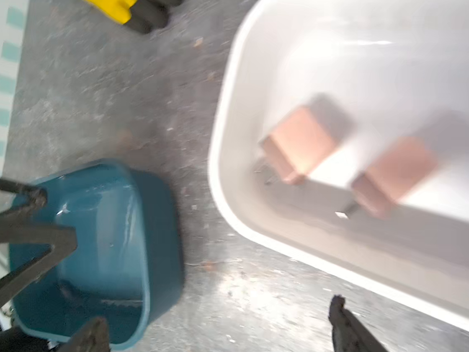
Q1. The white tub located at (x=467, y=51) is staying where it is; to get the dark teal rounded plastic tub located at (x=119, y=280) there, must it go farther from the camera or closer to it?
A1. closer

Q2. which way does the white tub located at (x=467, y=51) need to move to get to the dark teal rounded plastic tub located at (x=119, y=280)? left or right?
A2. left

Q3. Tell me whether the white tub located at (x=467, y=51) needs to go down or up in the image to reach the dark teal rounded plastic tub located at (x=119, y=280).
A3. down

